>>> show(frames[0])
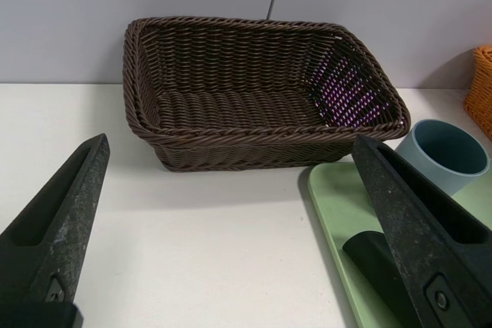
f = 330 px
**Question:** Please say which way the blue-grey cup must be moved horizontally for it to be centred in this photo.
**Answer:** left

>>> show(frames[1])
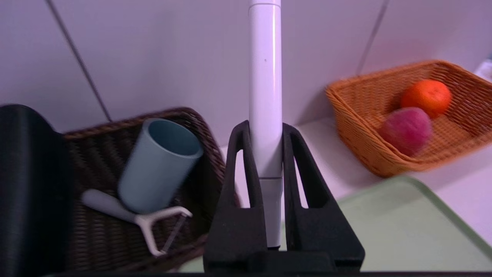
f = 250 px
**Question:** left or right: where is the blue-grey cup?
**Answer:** left

